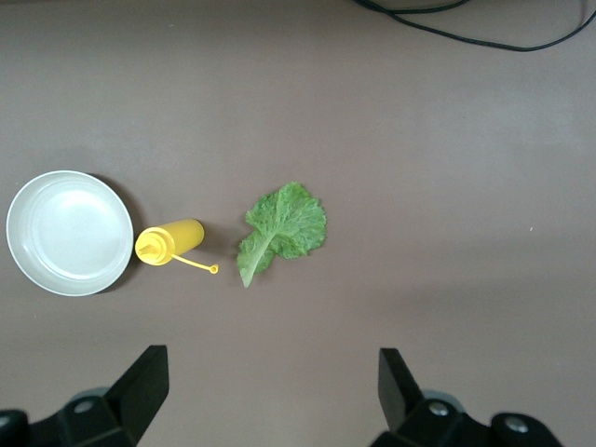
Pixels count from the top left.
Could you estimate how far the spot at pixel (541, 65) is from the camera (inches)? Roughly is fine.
21
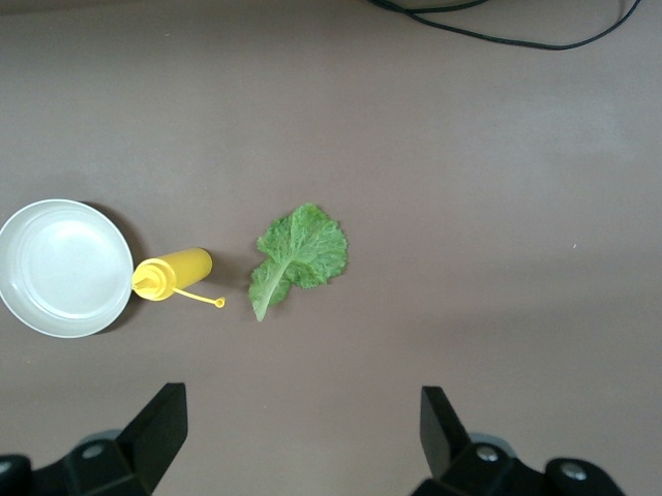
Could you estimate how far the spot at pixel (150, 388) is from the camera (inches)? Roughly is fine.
24
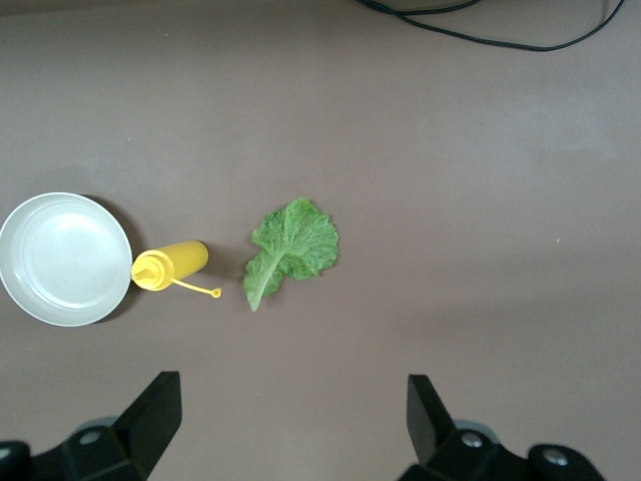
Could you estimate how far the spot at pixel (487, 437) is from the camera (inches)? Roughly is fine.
4
